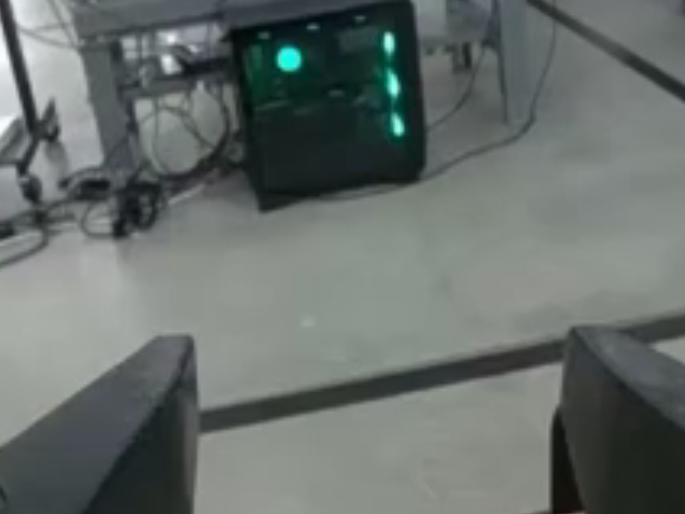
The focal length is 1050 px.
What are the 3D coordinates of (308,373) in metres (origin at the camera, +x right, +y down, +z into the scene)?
(-0.068, 0.217, 1.993)

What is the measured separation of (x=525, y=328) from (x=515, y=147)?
93.6 centimetres

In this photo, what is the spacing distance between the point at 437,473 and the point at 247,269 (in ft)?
2.814

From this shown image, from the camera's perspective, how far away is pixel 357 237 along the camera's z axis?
2484 mm

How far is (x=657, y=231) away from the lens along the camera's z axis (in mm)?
2354

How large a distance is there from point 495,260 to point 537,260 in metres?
0.089

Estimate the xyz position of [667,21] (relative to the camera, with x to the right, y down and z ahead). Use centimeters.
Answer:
(114.8, -84.1, 374.8)

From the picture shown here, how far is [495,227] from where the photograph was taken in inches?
96.72

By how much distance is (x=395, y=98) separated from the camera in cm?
263.6

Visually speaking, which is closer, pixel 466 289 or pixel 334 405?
pixel 334 405

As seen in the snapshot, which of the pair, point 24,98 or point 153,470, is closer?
point 153,470

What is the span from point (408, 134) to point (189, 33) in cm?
63.3

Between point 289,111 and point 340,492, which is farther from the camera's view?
point 289,111

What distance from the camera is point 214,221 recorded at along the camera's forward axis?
8.770ft

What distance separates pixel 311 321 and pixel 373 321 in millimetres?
127

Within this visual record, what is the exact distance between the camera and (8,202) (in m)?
2.939

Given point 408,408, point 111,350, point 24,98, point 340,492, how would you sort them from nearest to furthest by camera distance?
1. point 340,492
2. point 408,408
3. point 111,350
4. point 24,98

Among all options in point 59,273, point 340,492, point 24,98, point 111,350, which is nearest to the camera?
point 340,492

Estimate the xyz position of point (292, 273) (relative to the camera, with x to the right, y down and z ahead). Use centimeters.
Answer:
(-11.7, 3.4, 236.6)

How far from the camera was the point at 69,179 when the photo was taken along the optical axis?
2.827 meters

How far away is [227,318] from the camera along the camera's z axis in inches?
87.16

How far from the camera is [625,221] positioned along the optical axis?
2418 millimetres

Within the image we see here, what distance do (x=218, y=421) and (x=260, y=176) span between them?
890mm
